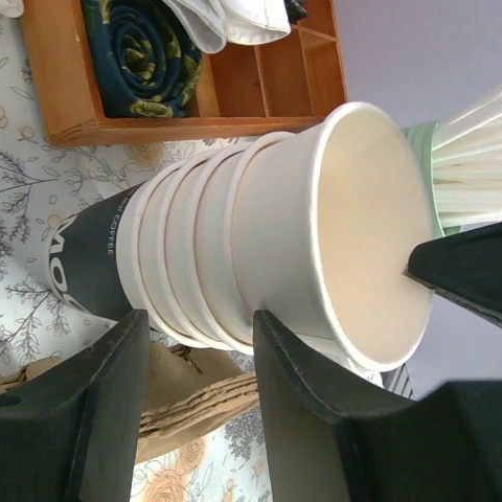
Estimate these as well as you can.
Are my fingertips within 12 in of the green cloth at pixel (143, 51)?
yes
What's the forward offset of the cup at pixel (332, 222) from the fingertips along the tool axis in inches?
~2.1 in
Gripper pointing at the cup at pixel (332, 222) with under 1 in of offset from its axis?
no
